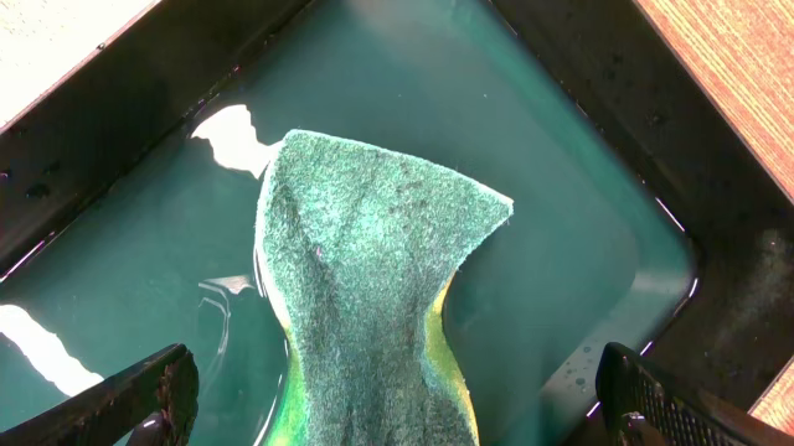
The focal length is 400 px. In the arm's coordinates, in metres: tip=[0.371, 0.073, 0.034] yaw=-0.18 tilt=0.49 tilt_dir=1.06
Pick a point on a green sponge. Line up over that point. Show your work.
Green sponge: at (371, 285)
Where the gripper would land: (384, 347)
Gap right in the image ~ -0.004 m
Gap up in the image ~ 0.018 m
Image right, in the arm's axes = (cos(yaw), sin(yaw)) = (cos(-0.18), sin(-0.18)) = (0.984, -0.179)
Image up, in the arm's axes = (-sin(yaw), cos(yaw)) = (0.179, 0.984)
Move = gap right * image right + gap up * image up = -0.004 * (0.984, -0.179) + 0.018 * (0.179, 0.984) = (-0.001, 0.018) m
New position = tip + move = (0.371, 0.073) + (-0.001, 0.018) = (0.370, 0.091) m
Distance to move = sqrt((-0.001)**2 + 0.018**2) = 0.018 m
Already lined up (within 0.02 m)? 0.018 < 0.02, so yes
